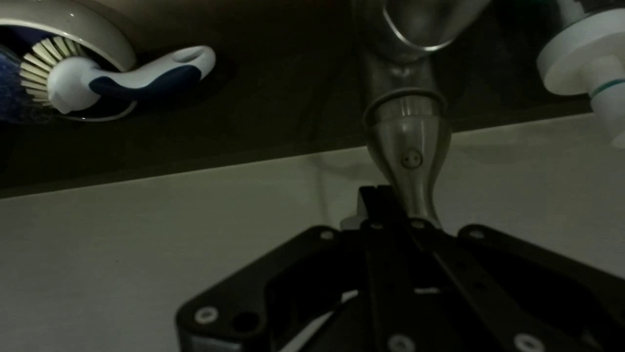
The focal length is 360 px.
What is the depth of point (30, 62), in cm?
29.4
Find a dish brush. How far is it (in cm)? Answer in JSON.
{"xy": [66, 82], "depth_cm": 29.9}
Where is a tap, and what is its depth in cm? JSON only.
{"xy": [406, 28], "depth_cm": 12.6}
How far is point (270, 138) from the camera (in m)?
0.346
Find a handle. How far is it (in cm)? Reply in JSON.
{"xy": [178, 70], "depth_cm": 30.6}
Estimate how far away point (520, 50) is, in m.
0.304
